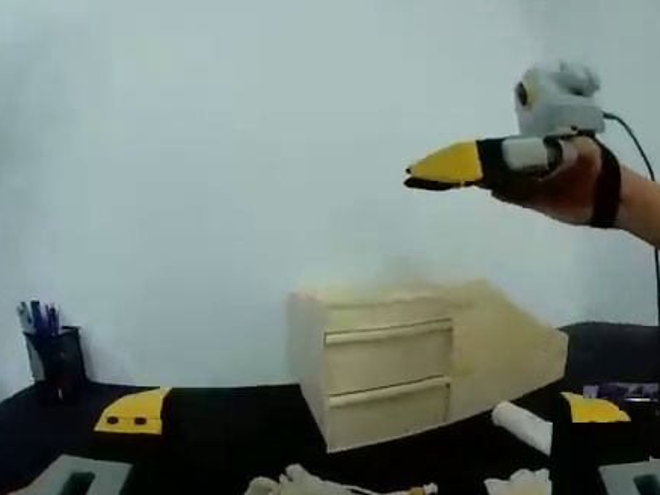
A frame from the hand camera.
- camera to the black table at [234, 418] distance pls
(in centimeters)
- 33.1 centimeters
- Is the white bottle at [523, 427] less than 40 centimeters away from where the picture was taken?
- yes
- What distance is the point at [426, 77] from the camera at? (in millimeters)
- 557 millimeters
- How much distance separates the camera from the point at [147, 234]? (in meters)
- 0.425 meters
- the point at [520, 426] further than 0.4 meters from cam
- no
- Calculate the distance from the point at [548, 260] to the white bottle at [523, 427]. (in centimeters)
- 52.9 centimeters
